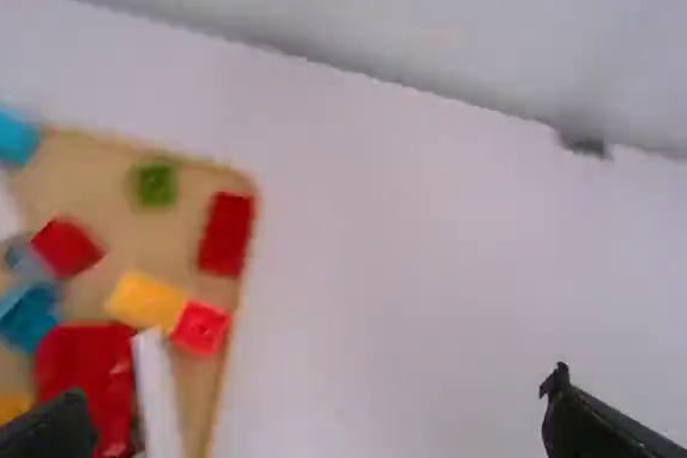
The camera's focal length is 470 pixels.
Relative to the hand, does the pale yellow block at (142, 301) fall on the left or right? left
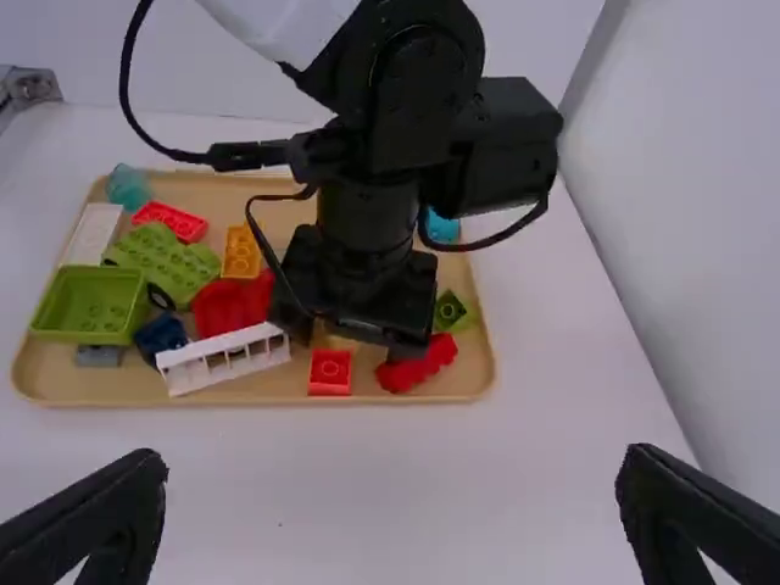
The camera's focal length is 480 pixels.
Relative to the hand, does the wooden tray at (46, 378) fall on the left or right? left
